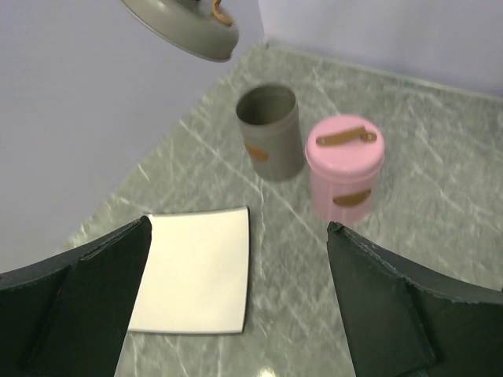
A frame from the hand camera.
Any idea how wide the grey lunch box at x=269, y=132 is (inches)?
That'd be about 3.9 inches.
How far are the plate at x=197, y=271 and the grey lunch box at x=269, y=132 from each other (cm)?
The distance is about 26.4 centimeters.
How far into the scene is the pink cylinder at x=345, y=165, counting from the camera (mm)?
Roughly 404 millimeters.
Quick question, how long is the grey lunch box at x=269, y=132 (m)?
It measures roughly 0.180 meters.
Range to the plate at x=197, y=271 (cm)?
Somewhere near 52.9 centimeters.
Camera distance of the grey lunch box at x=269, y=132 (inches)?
The camera is 19.3 inches from the grey lunch box at x=269, y=132.
